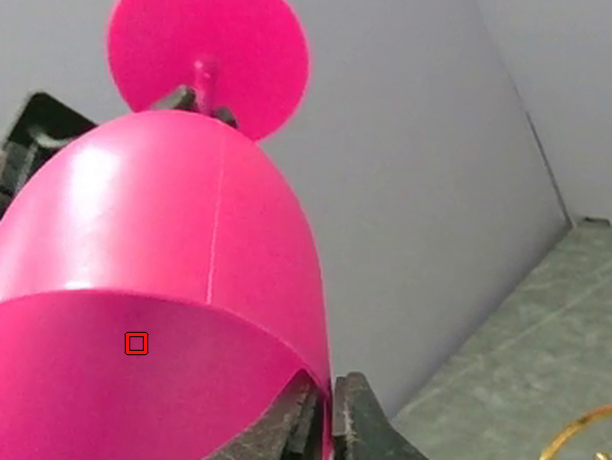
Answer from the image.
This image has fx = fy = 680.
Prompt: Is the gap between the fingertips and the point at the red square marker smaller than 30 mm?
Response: No.

